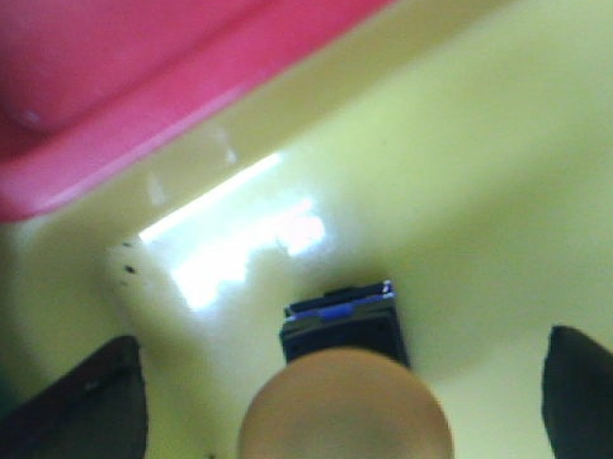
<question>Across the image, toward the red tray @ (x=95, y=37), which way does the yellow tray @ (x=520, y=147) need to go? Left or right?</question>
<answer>left</answer>
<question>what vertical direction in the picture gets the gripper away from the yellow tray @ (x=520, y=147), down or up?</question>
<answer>down</answer>
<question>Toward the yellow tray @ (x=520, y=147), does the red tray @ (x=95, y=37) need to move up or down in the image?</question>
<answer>down</answer>
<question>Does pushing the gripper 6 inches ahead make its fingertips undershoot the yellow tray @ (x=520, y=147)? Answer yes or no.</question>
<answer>No.</answer>
